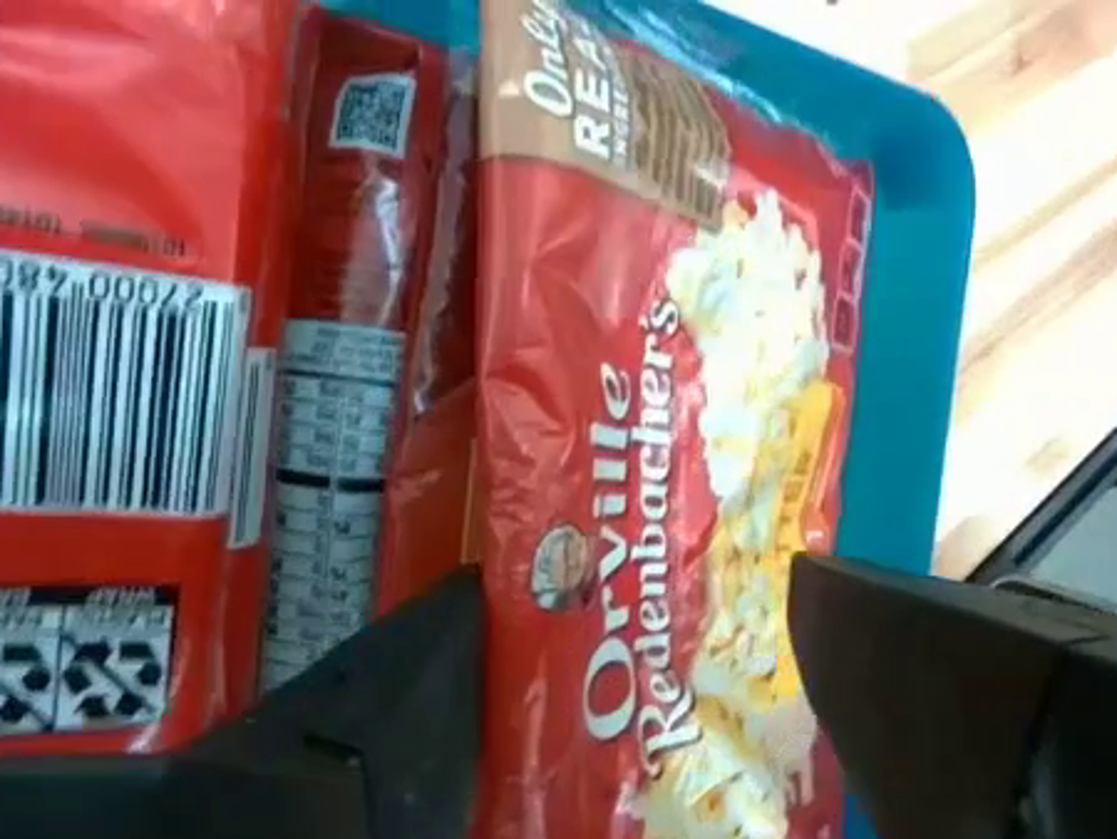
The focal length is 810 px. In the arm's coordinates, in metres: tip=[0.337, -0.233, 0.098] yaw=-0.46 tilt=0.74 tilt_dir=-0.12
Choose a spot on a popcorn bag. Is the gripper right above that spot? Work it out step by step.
Popcorn bag: at (671, 472)
Spot straight below the gripper: (639, 595)
Offset right in the picture ≈ 0.005 m
Offset up in the picture ≈ 0.016 m
Picture right, in the arm's axes = (cos(yaw), sin(yaw)) = (cos(-0.46), sin(-0.46)) = (0.896, -0.444)
Picture up, in the arm's axes = (-sin(yaw), cos(yaw)) = (0.444, 0.896)
Move = offset right × picture right + offset up × picture up = 0.005 × (0.896, -0.444) + 0.016 × (0.444, 0.896) = (0.012, 0.012) m
New position = tip + move = (0.337, -0.233) + (0.012, 0.012) = (0.349, -0.221) m
Distance to move = √(0.012² + 0.012²) = 0.017 m
Lined up (within 0.02 m)? 0.017 < 0.02, so yes
